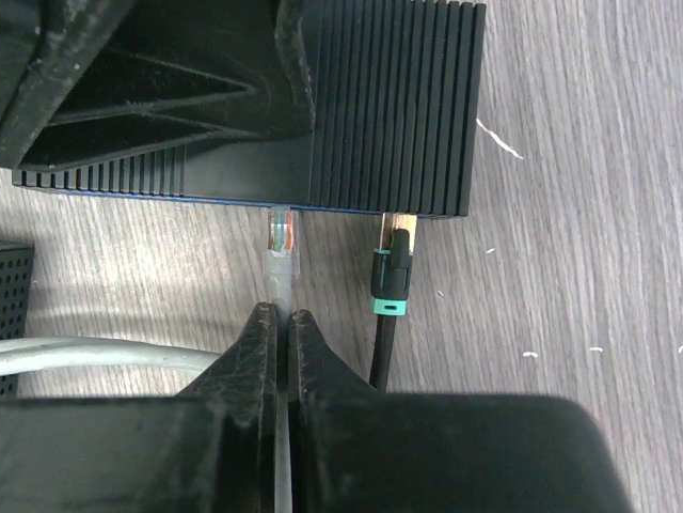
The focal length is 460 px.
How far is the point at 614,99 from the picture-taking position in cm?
18.4

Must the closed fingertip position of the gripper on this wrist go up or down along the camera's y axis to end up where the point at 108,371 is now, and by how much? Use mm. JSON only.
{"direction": "down", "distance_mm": 22}

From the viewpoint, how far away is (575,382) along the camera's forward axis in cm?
19.0

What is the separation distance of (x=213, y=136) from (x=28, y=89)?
0.062m

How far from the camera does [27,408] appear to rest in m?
0.032

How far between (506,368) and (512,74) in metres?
0.111

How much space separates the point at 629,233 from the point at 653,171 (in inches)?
0.99

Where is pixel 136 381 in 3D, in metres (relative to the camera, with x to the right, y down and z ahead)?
(-0.075, 0.046, 0.161)

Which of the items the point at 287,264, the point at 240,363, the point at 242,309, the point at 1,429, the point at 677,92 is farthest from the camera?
the point at 677,92

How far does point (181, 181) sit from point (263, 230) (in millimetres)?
40

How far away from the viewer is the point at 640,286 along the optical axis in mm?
192

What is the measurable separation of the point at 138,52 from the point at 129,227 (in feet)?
0.300

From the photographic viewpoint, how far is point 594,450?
3.5 cm

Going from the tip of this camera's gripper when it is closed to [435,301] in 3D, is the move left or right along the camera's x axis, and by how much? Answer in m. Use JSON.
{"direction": "right", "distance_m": 0.054}

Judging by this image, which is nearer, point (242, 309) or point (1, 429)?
point (1, 429)

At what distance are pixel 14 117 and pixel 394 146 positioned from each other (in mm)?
101

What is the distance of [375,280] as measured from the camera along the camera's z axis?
15.8 centimetres

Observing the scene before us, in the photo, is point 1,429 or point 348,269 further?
point 348,269

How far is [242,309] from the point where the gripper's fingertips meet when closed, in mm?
26

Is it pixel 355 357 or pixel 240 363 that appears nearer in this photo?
pixel 240 363

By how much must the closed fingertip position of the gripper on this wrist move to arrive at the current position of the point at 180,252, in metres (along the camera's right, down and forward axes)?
(-0.040, -0.021, 0.014)

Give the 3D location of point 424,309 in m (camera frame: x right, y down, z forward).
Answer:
(0.031, 0.020, 0.178)

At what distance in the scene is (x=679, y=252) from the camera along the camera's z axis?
193mm

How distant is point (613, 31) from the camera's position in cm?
18.2

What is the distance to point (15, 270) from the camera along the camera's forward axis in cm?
14.2

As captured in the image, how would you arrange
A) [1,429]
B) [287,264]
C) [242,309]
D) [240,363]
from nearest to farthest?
[1,429] → [240,363] → [287,264] → [242,309]

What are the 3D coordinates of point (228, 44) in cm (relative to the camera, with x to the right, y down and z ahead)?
(-2.1, -3.9, 8.3)
